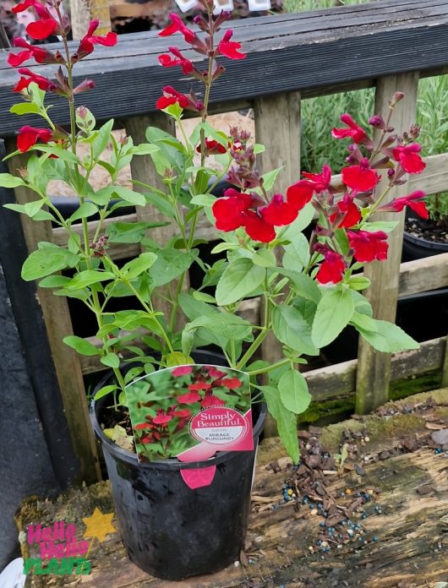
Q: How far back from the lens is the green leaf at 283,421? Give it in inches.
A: 30.6
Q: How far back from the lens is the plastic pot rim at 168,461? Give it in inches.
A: 30.8
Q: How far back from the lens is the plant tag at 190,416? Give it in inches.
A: 30.2
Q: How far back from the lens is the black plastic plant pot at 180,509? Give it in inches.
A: 32.2
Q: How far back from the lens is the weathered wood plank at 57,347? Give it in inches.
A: 34.5
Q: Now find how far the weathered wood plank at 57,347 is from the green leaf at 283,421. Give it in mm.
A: 228
